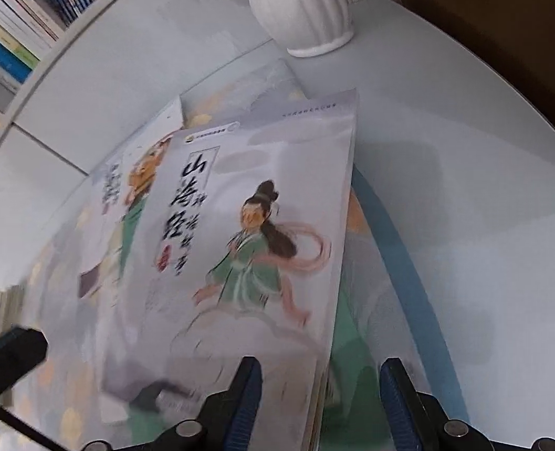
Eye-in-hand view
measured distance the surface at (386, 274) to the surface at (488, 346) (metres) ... 0.06
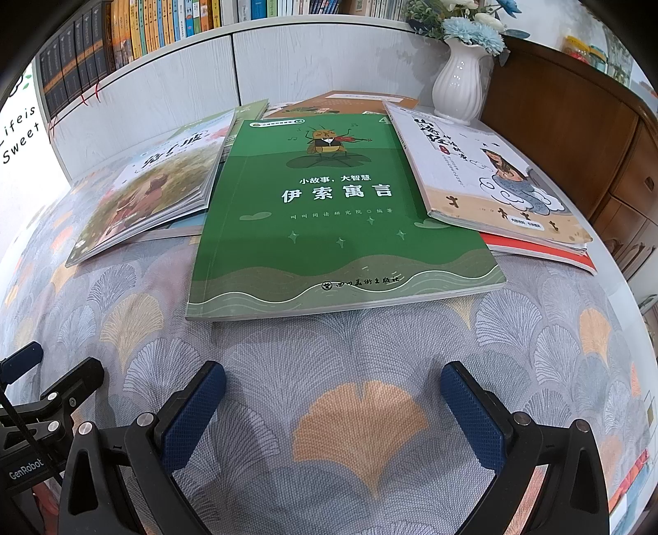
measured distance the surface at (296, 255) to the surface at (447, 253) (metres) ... 0.07
